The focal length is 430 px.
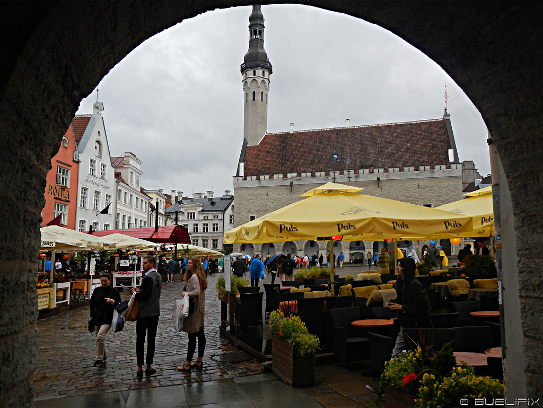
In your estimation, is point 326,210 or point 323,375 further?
point 326,210

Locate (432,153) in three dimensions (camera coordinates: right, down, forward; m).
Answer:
(17.25, -5.46, 45.91)

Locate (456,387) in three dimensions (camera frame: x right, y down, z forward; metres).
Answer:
(1.29, 1.28, 2.98)

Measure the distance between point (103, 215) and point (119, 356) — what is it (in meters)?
28.0

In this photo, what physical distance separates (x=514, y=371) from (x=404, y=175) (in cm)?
4464

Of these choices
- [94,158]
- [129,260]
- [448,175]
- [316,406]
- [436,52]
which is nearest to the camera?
[436,52]

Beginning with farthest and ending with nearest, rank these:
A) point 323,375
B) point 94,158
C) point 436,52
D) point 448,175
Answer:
point 448,175 > point 94,158 > point 323,375 > point 436,52

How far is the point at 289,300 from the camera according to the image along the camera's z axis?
26.0 ft

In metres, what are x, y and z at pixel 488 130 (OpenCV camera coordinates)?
(1.47, -0.50, 2.90)

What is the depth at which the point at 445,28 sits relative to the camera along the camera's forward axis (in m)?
2.76

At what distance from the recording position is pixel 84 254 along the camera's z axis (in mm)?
24531

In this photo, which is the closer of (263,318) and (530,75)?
(530,75)

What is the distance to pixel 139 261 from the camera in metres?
29.6

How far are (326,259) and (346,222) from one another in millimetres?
34444

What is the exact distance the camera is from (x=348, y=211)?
752 centimetres

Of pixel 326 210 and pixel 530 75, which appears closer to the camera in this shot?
pixel 530 75

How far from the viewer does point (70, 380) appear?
5746 millimetres

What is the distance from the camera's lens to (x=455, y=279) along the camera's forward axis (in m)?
8.55

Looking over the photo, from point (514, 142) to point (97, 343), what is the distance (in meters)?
6.19

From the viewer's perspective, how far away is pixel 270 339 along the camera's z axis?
7621 mm

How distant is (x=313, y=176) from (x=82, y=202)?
25406mm

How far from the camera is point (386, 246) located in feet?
143

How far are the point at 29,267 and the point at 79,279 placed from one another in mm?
14331
